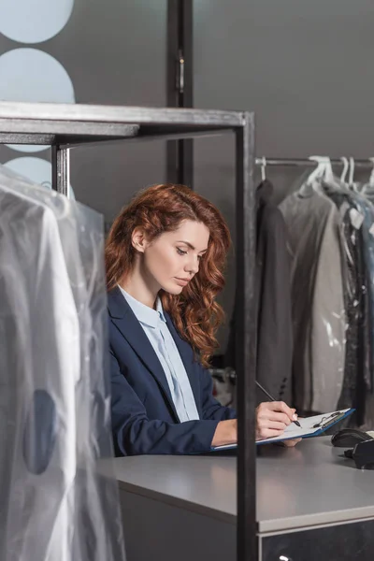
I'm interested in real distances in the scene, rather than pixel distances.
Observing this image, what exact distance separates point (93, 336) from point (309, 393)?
2357 millimetres

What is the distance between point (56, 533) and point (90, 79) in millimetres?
2815

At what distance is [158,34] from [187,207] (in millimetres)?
1734

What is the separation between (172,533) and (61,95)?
91.7 inches

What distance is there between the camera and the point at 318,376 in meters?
3.67

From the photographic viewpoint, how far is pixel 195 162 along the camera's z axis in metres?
4.18

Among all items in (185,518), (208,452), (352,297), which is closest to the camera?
(185,518)

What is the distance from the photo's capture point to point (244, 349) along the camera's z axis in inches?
58.8

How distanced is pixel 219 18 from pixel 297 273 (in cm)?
117

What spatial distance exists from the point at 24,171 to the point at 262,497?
2.24 meters

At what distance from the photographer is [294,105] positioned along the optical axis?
430 centimetres

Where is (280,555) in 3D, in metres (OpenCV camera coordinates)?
(0.16, 0.46, 1.68)

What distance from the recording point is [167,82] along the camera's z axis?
4.14 meters

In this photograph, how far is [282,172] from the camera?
4188 mm

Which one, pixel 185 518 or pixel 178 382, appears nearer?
pixel 185 518

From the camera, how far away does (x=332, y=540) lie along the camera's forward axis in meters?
1.74

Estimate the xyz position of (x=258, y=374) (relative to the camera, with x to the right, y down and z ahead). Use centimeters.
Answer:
(26, 34, 361)

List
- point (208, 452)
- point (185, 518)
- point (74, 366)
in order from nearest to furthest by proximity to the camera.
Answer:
point (74, 366) < point (185, 518) < point (208, 452)

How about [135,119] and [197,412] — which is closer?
[135,119]

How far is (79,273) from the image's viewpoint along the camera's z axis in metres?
1.41

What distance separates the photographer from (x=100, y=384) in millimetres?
1432

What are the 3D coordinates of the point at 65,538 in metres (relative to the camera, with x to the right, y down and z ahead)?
(-0.17, 0.36, 1.39)
